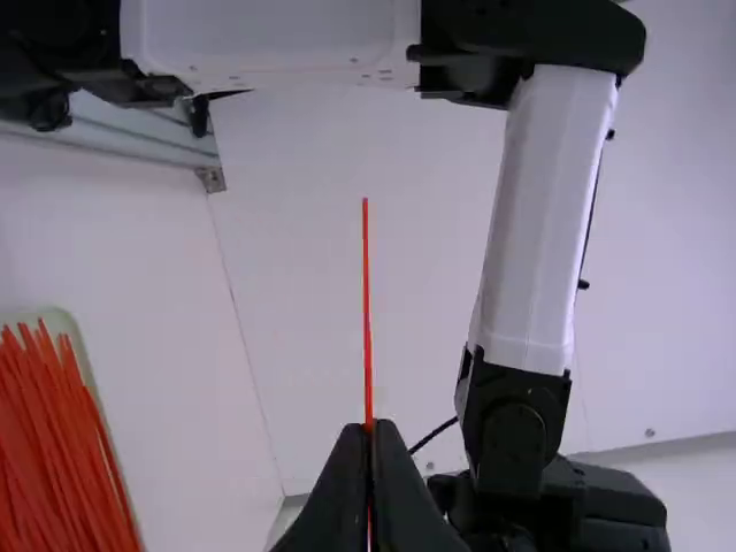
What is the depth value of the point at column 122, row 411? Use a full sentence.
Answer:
Relative to the camera, the point at column 122, row 411 sits at a depth of 49 centimeters.
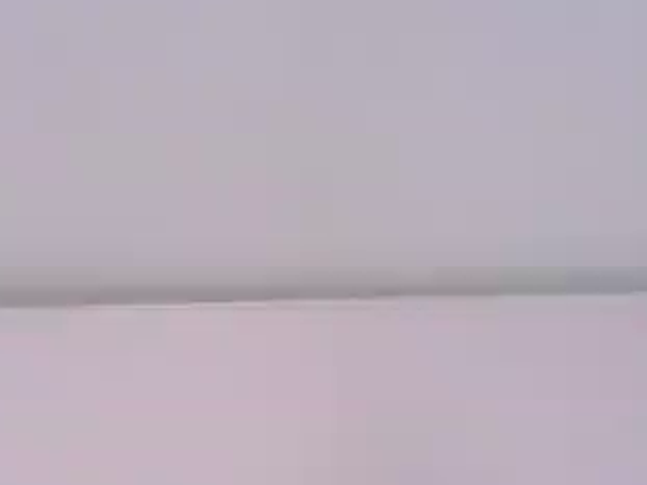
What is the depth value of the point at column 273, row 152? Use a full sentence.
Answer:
Relative to the camera, the point at column 273, row 152 sits at a depth of 56 centimeters.
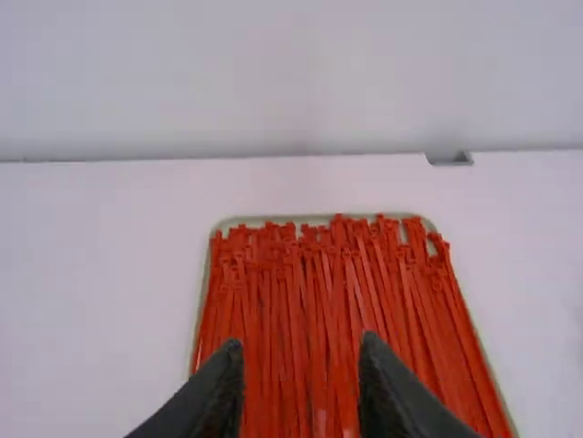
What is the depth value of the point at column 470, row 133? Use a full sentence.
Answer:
Relative to the camera, the point at column 470, row 133 sits at a depth of 54 centimeters.
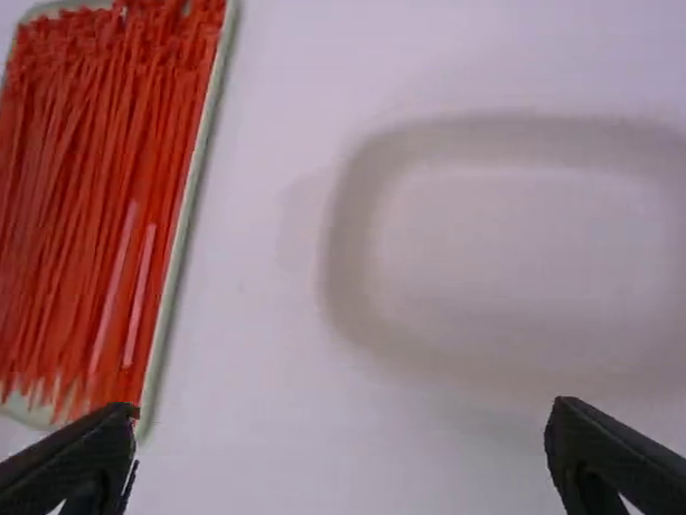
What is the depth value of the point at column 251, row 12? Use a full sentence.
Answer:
Relative to the camera, the point at column 251, row 12 sits at a depth of 34 centimeters.
